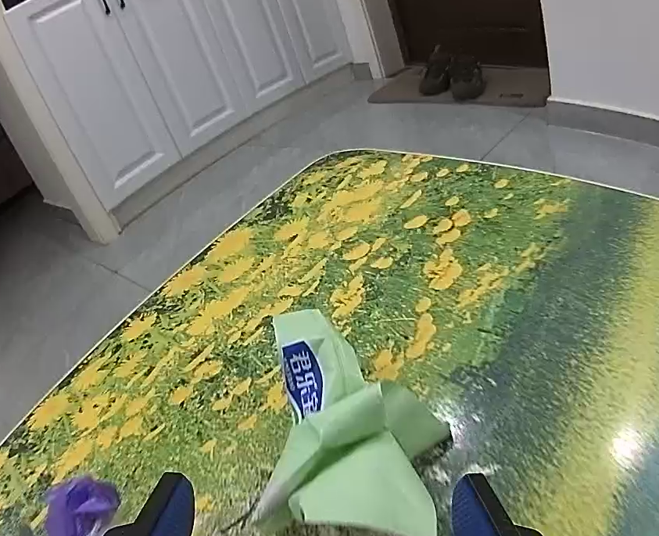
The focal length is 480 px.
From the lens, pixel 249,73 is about 188.7 centimeters away.
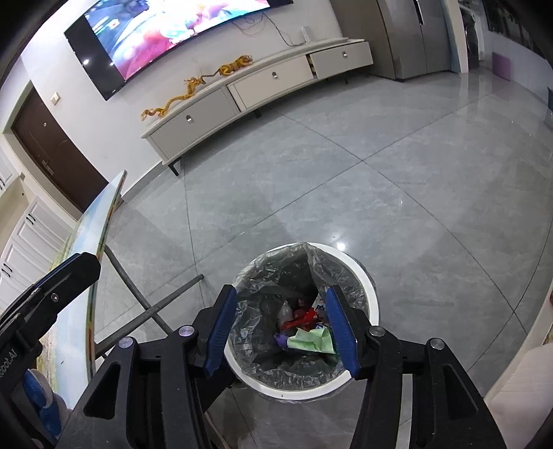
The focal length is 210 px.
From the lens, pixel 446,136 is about 70.3 centimeters away.
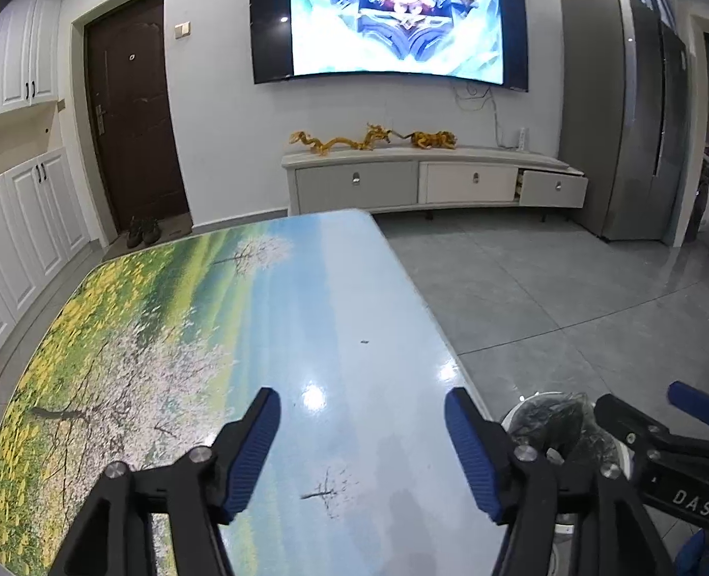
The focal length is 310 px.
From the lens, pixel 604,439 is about 32.6 centimeters away.
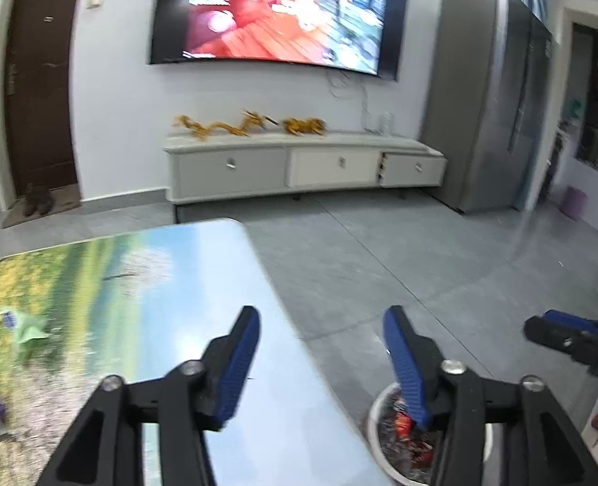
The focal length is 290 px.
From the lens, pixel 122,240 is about 45.5 centimeters away.
